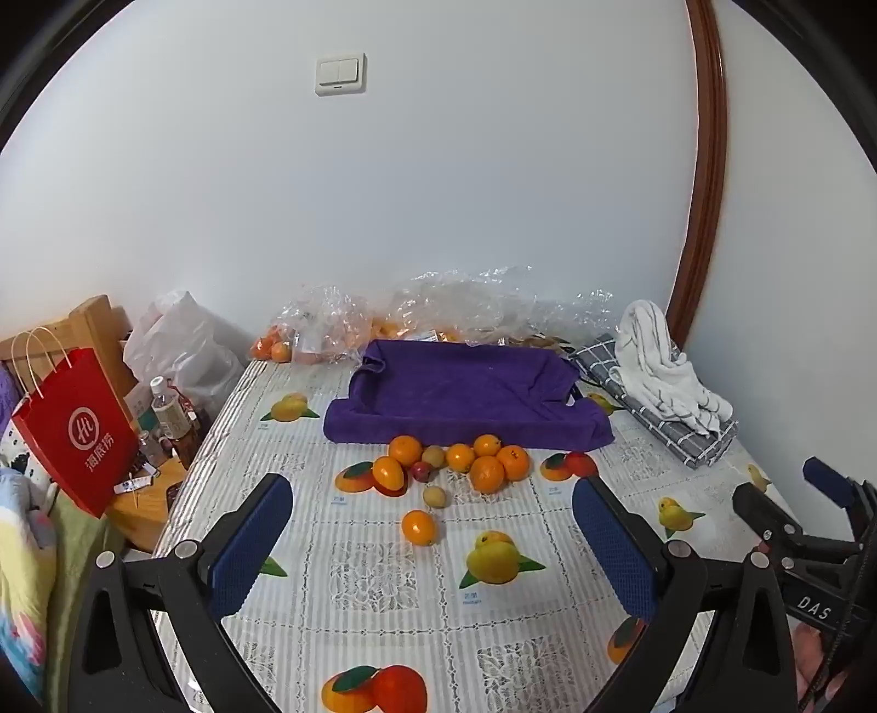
the small orange at (x=488, y=474), width
Answer: 39mm
Which is closer to the camera if you compare the small orange at (x=488, y=474) and the purple cloth at (x=443, y=394)?
Answer: The small orange
In this picture, how far from the camera is the white bag?
Answer: 477mm
